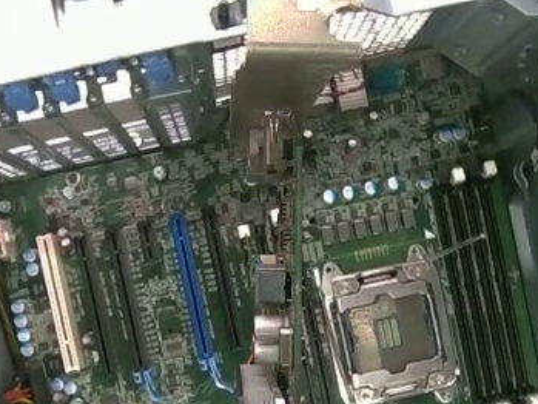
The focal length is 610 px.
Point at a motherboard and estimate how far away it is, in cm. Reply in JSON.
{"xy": [131, 258], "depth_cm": 38.3}
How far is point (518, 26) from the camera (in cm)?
26.8
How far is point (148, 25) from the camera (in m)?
0.232
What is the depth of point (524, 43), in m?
0.288
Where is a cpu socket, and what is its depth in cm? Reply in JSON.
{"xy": [384, 312], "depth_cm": 38.2}
